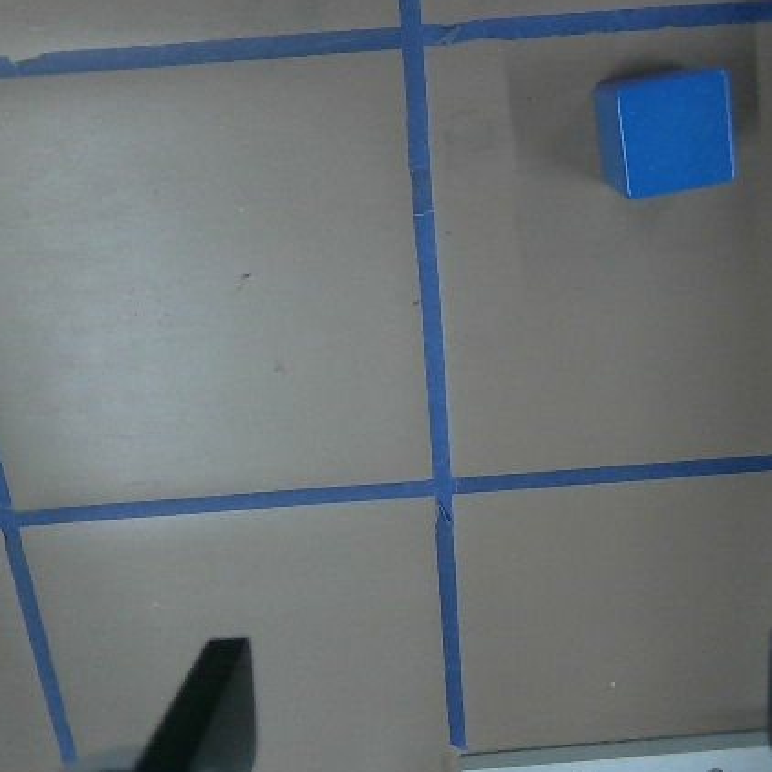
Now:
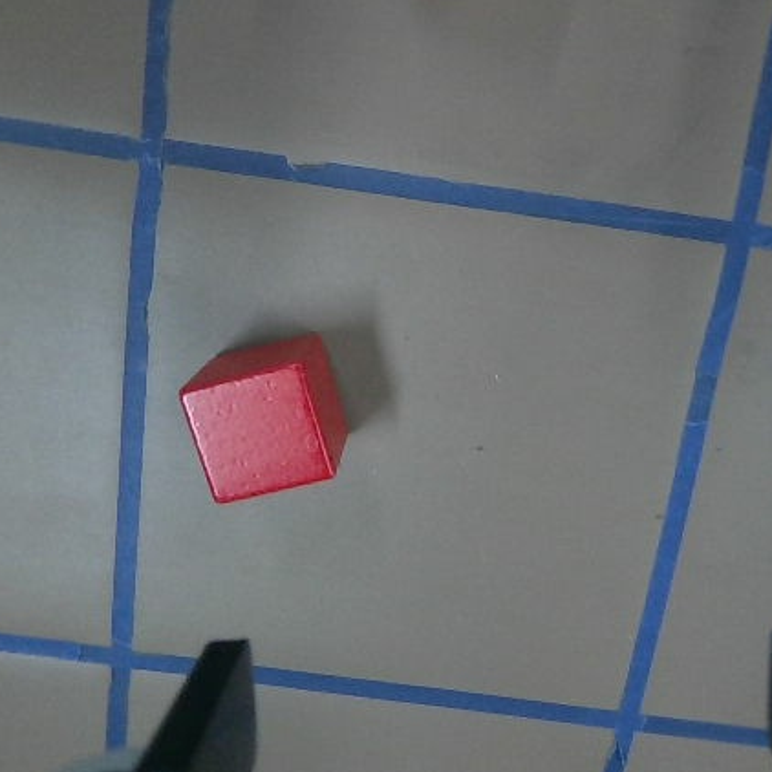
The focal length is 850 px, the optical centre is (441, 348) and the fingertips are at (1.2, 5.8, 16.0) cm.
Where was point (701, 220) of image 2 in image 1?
[374, 32]
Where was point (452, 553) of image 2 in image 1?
[252, 373]
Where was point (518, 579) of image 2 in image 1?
[314, 384]
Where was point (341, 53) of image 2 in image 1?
out of view
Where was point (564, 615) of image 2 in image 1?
[362, 407]
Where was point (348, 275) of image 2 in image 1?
[92, 148]
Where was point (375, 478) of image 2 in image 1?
[169, 321]
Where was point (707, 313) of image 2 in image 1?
[403, 114]
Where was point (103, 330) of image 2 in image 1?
out of view
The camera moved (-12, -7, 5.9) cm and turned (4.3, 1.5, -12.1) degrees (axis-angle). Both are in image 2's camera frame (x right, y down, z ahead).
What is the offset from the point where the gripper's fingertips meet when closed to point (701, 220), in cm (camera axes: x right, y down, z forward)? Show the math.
Same point in image 1: (374, 32)
Lens distortion: small
Corrected for the turn = (374, 32) rotated by (-4.3, -1.5, 12.1) degrees = (413, 93)
Shift in x = 413 - 701 = -288 px
Pixels from centre = 413 - 441 = -28 px
Depth = (focal length × move right - pixels from centre × move ahead) / shift = (850 × (-12) - (-28) × 5.9) / (-288) = (-10200 - (-165.2)) / (-288) = -10034.8 / (-288) = 34.8 cm
Right of the camera = (x - centre x) × depth / focal length = (701 - 441) × 34.8 / 850 = 10.6 cm
Down from the camera = (y - centre y) × depth / focal length = (220 - 348) × 34.8 / 850 = -5.2 cm
Offset = (right, down, depth) - fingertips = (10.6, -5.2, 34.8) - (1.2, 5.8, 16.0) = (9.4, -11.0, 18.8) cm
Between the fingers? no
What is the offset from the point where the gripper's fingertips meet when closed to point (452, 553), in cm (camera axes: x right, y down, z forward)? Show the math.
Same point in image 1: (252, 373)
Lens distortion: small
Corrected for the turn = (252, 373) rotated by (-4.3, -1.5, 12.1) degrees = (220, 394)
Shift in x = 220 - 452 = -232 px
Pixels from centre = 220 - 441 = -221 px
Depth = (focal length × move right - pixels from centre × move ahead) / shift = (850 × (-12) - (-221) × 5.9) / (-232) = (-10200 - (-1303.9)) / (-232) = -8896.1 / (-232) = 38.3 cm
Right of the camera = (x - centre x) × depth / focal length = (452 - 441) × 38.3 / 850 = 0.5 cm
Down from the camera = (y - centre y) × depth / focal length = (553 - 348) × 38.3 / 850 = 9.2 cm
Offset = (right, down, depth) - fingertips = (0.5, 9.2, 38.3) - (1.2, 5.8, 16.0) = (-0.7, 3.4, 22.3) cm
Between the fingers? no
